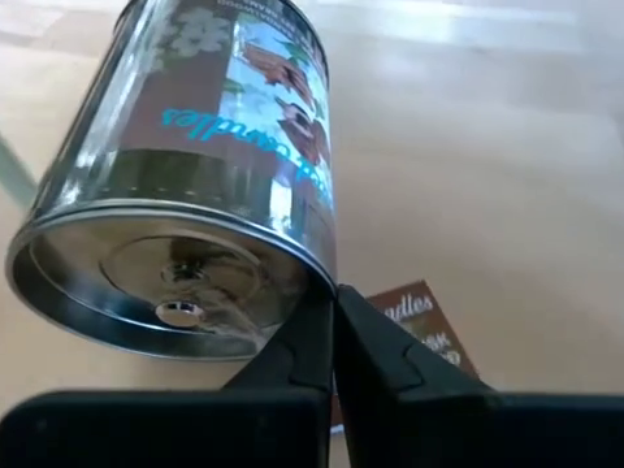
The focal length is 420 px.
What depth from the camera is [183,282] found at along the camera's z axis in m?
0.106

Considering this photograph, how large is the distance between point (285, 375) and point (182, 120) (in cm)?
6.2

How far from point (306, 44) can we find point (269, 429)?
0.124 meters

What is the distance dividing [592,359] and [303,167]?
0.110 m

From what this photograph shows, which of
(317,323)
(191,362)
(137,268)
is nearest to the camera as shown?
(317,323)

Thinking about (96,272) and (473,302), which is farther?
(473,302)

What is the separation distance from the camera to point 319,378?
0.061m

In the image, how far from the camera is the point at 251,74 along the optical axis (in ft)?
0.353

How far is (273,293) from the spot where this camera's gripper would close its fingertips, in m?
0.016

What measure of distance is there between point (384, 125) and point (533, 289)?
9.5 centimetres

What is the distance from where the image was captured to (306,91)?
12.1 cm

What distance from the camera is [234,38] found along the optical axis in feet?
0.366

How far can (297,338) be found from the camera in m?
0.074

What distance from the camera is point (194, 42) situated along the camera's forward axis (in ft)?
0.352

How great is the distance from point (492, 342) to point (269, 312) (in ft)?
0.243

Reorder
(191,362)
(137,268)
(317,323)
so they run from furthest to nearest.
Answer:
(191,362) → (137,268) → (317,323)

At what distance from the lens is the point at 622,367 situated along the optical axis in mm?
134

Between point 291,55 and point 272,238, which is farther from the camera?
point 291,55

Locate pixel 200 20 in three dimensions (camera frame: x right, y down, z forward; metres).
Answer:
(-0.030, -0.058, 0.112)

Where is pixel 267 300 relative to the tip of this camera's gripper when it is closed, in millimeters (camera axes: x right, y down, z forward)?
(-18, 0, 2)

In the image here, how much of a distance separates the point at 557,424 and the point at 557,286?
131 millimetres

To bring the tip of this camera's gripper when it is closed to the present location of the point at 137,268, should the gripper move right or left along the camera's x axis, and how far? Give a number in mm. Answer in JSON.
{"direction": "left", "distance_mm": 50}

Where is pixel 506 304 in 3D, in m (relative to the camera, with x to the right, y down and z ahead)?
(0.065, 0.024, 0.145)

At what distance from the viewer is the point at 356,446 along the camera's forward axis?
8.1 centimetres

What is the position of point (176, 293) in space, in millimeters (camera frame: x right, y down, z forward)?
(-36, 16, 110)

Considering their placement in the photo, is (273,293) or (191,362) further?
(191,362)

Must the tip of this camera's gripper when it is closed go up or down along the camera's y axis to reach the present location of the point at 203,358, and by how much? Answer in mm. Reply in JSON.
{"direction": "down", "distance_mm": 20}
